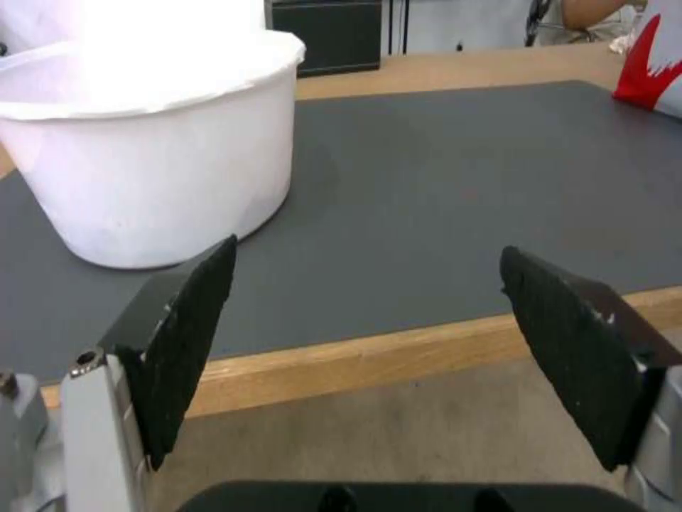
What's the depth to the surface at (370, 104)? No need to be exact.
Around 19 in
Is the bowl near (143, 143) nearer than 4 in to the camera or not? Write 1 for yes and 0 for no.
0
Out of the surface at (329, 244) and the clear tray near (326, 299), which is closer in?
I can't tell, because I don't see any clear tray.
